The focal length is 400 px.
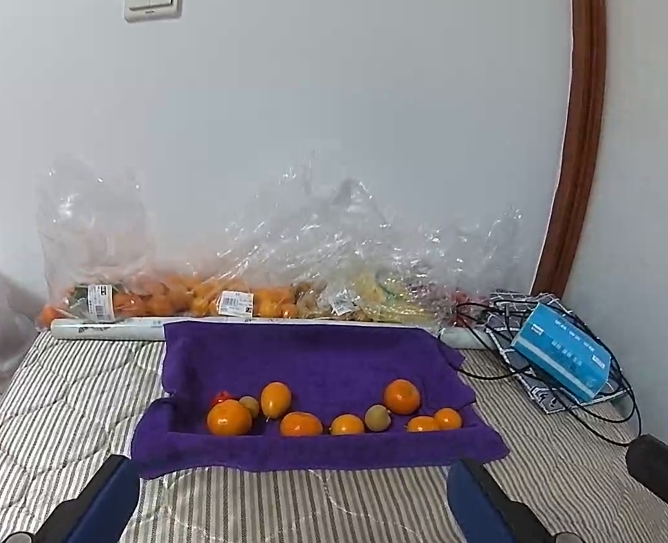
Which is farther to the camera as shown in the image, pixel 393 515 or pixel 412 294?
pixel 412 294

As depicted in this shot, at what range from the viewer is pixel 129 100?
20.54 inches

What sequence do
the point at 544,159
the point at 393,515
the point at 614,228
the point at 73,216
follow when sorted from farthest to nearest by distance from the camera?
the point at 544,159 → the point at 614,228 → the point at 73,216 → the point at 393,515

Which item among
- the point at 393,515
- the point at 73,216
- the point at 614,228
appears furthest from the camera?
the point at 614,228

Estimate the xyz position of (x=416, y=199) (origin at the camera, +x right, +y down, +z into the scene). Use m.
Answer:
(0.146, -0.132, 0.691)

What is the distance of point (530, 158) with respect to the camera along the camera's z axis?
70.8 cm

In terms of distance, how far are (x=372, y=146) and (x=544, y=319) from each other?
1.254ft

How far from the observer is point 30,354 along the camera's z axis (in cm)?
44.1

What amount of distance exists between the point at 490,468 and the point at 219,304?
0.435 meters

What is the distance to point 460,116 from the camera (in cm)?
64.9

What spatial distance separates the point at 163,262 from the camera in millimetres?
602

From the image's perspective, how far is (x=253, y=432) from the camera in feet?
1.238

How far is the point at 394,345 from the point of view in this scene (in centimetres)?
54.5

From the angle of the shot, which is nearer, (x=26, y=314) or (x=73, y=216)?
(x=73, y=216)

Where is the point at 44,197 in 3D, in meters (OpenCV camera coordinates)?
(-0.323, -0.102, 0.360)

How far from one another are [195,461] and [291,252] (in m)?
0.364

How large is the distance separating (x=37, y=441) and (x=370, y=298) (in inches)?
19.10

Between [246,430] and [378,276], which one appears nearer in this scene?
[246,430]

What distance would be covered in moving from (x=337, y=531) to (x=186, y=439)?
0.526 ft

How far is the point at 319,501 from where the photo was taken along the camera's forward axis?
1.027ft

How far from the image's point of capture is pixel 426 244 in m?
0.611

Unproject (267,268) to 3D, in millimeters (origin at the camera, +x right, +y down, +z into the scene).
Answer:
(-102, -5, 607)

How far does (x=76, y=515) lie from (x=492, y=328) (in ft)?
2.012
